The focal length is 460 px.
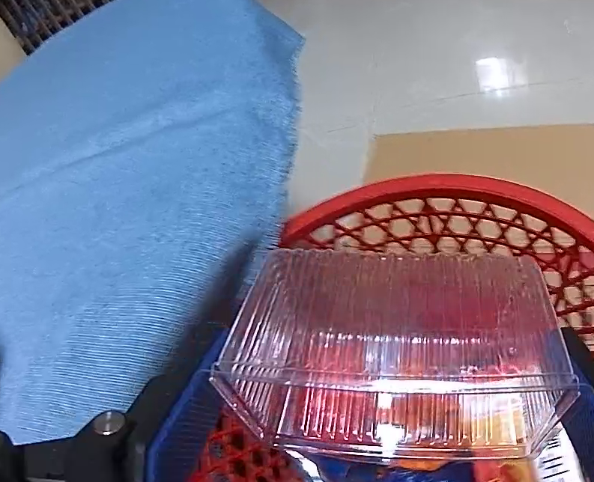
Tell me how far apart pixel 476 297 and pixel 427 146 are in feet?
1.11

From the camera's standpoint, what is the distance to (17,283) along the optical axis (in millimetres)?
271

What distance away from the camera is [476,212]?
0.23 m

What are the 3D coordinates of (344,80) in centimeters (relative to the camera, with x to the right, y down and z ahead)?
(13.3, -47.4, 129.8)

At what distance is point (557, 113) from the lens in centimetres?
91.1

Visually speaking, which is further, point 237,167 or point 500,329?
point 237,167

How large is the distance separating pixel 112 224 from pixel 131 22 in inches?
14.55

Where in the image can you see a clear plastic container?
(395, 353)

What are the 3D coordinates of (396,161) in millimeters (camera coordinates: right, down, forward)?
(94, -75, 424)

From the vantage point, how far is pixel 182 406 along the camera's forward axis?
88 millimetres

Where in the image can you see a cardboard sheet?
(488, 155)

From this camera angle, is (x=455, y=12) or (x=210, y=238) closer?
(x=210, y=238)

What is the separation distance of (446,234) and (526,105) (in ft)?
2.96

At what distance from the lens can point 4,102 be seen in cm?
58.9

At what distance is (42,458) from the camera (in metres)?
0.07

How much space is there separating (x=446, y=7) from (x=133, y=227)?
4.771 ft

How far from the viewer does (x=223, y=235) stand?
0.22 metres

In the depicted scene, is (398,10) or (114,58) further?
(398,10)

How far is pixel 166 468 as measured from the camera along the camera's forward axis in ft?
0.26
